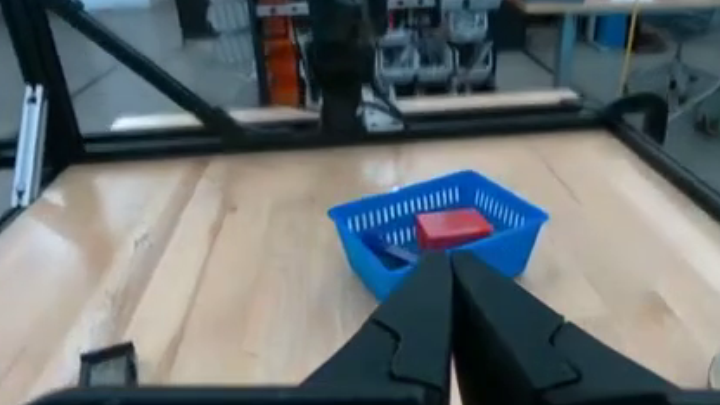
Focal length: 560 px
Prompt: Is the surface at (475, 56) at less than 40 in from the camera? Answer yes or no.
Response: no

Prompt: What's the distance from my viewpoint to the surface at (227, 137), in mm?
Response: Depth: 737 mm.

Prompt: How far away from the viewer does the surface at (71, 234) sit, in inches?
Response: Somewhere near 22.8 in.

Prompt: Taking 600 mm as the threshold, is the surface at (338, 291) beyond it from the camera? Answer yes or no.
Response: no

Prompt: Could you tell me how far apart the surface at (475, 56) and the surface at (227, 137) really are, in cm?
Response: They're about 166.0 cm apart.

